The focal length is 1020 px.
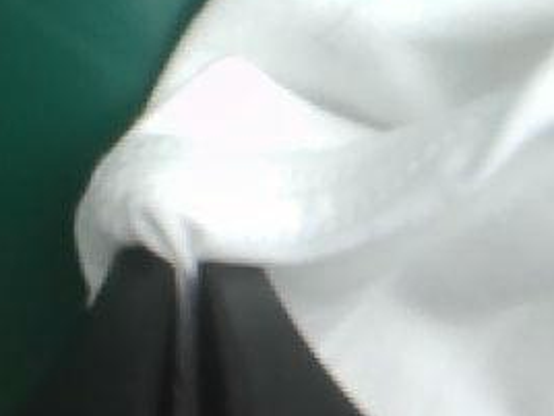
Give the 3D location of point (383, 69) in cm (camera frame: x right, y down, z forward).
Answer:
(1.4, -1.8, 13.4)

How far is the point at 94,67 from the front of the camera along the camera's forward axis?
132 mm

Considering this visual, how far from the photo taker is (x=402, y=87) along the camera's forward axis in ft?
0.440

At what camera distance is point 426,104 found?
0.134 meters

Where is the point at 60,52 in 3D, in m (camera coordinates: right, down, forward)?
(-0.028, -0.020, 0.130)

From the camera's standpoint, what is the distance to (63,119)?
0.133 metres

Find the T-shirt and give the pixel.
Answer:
[524,145]

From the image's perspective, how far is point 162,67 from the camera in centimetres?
13.4

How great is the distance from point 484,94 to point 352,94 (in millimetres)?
17

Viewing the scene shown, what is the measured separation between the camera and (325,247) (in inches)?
4.86

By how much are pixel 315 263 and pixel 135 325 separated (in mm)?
33

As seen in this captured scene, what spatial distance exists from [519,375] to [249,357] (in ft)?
0.211

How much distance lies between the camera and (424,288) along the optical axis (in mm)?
139

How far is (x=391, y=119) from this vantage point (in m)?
0.135

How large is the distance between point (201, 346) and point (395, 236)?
3.3 cm
